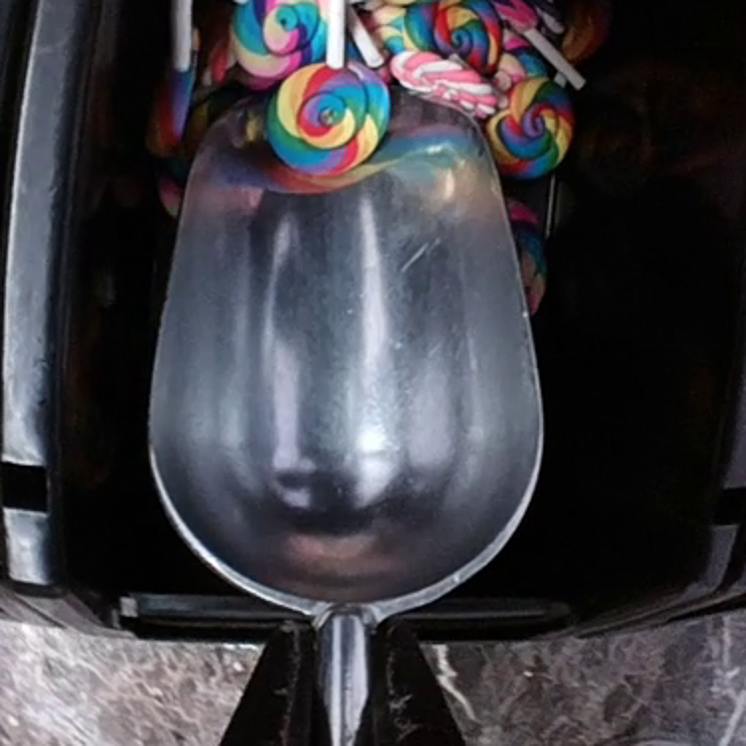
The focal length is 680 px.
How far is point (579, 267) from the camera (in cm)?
14.7
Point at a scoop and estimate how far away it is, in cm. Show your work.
Location: (345, 426)
Edges: (152, 456), (540, 422)
Span in the image = √((540 − 152)² + (456 − 422)²) = 389 px
True span ≈ 5.6 cm
Depth = focal length × true span / span in the image = 680 × 5.6 / 389 = 9.8 cm
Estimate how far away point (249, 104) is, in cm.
11.6
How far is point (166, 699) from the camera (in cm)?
16.7
